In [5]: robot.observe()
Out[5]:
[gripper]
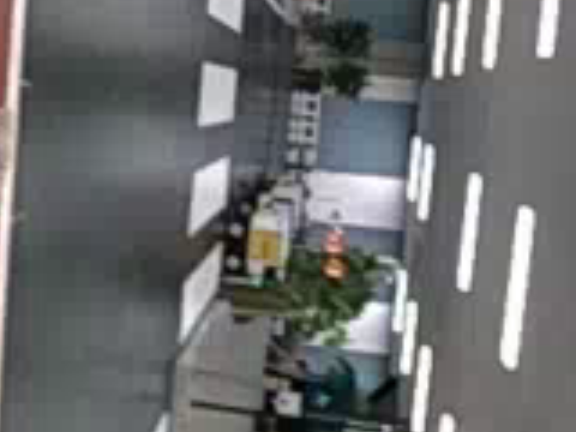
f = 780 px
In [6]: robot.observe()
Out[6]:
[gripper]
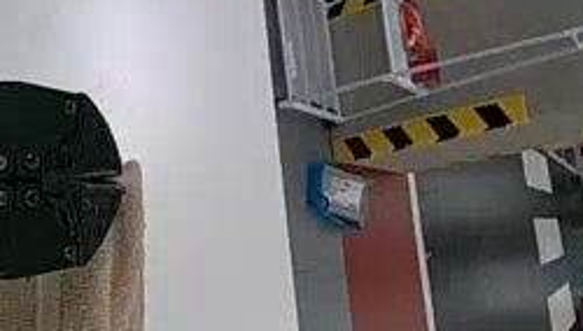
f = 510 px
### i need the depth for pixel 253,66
1.6 feet

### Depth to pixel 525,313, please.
15.4 feet

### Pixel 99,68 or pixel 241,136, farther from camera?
Pixel 241,136

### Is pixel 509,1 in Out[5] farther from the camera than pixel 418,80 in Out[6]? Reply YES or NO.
YES

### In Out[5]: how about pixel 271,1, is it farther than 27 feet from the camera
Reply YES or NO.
YES

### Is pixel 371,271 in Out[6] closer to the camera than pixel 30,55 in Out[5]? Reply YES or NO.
YES

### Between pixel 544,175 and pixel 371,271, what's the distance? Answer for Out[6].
18.9 feet

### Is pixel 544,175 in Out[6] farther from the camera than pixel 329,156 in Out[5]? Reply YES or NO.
NO

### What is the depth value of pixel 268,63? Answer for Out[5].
35.0 feet

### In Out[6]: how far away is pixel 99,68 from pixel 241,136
0.5 feet

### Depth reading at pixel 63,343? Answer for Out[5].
12.1 feet

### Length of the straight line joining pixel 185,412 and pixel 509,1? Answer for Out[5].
15.7 feet

